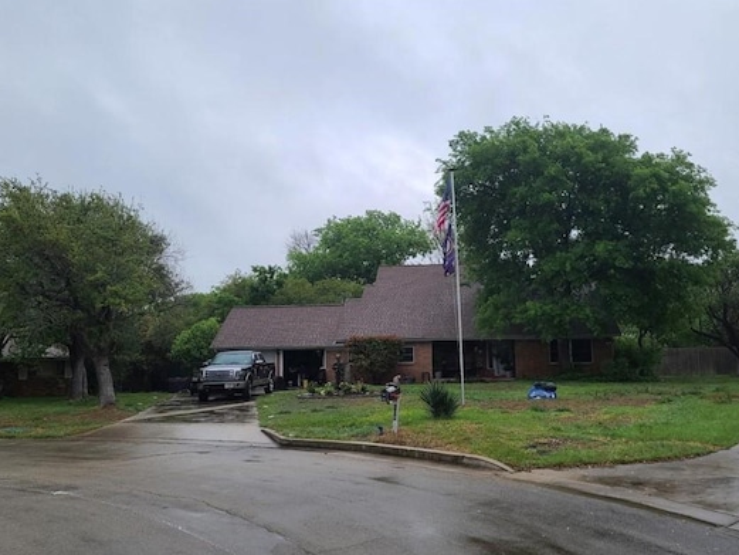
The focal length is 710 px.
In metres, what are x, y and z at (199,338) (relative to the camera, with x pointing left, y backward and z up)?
(9.48, -39.85, -3.41)

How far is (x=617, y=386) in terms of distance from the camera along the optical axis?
96.3ft

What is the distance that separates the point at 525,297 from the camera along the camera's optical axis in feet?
118

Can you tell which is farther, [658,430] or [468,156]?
[468,156]

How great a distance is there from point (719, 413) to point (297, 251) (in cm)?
6154

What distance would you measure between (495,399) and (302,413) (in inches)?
252

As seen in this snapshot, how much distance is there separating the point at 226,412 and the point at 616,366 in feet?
67.5

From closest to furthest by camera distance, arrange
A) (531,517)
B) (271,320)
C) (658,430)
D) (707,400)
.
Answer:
(531,517) → (658,430) → (707,400) → (271,320)

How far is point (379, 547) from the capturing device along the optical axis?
677 cm

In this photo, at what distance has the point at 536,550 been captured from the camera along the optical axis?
6.60m

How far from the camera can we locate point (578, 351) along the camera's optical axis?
3849 centimetres

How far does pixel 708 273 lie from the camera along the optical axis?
35042 millimetres

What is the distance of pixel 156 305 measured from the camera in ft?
111

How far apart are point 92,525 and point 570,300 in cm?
2958

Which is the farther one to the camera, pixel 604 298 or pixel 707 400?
pixel 604 298

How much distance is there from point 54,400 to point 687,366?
36076 millimetres

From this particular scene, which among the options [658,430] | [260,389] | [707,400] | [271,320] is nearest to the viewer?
[658,430]

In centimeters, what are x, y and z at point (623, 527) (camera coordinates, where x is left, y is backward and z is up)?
(-269, -737, -265)

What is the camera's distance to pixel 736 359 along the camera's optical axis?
45.5 metres

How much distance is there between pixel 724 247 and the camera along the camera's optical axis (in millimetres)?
34867

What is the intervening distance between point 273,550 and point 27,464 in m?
8.73

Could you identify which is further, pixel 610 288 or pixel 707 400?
pixel 610 288

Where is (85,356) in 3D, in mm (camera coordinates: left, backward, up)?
(12971, -32887, -3641)
